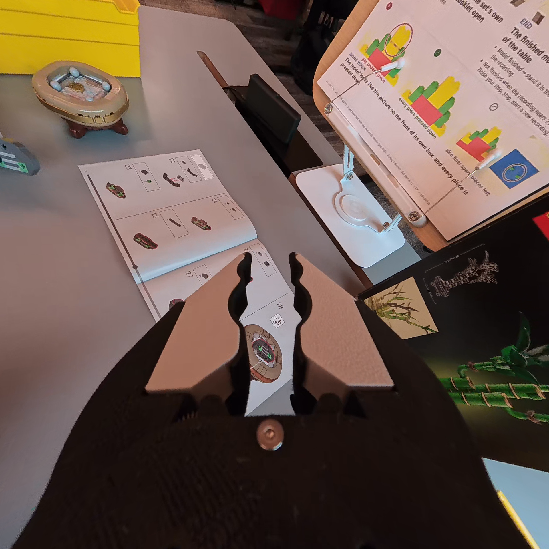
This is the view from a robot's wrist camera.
Q1. How far is pixel (214, 350) from me, looking through this camera?
A1. 7.4 centimetres

Q2. Calculate the distance from pixel (223, 466) to the box at pixel (475, 341).
A2. 25.9 centimetres

Q3. The box at pixel (475, 341): more than 16 centimetres from the lens or not?
A3. yes

Q4. The white stand at pixel (360, 214) is less than 75 centimetres from camera, true?
A4. yes

Q5. Can you tell how far pixel (444, 309) is from the camera?
A5. 23.5 centimetres

Q6. From where this photo was taken, how far away is pixel (107, 521)?
A6. 3.9 centimetres

